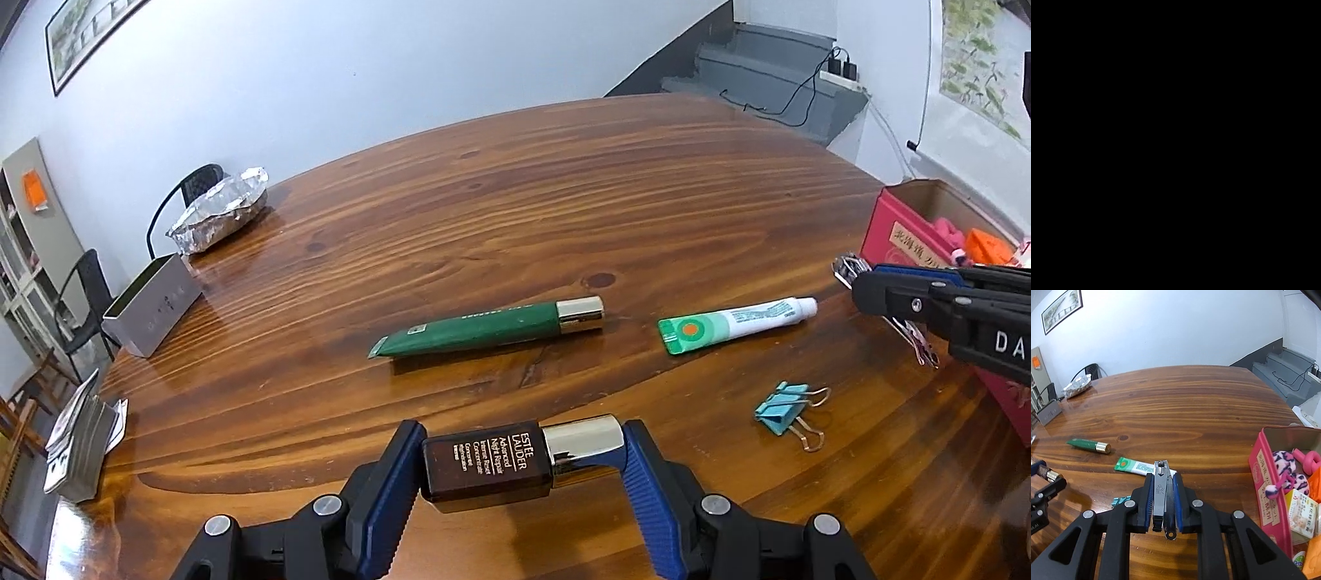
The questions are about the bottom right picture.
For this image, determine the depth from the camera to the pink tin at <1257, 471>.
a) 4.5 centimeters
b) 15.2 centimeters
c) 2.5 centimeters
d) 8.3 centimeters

b) 15.2 centimeters

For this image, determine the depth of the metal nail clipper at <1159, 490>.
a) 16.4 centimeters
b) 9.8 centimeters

b) 9.8 centimeters

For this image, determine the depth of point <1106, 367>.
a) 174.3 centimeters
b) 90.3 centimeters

a) 174.3 centimeters

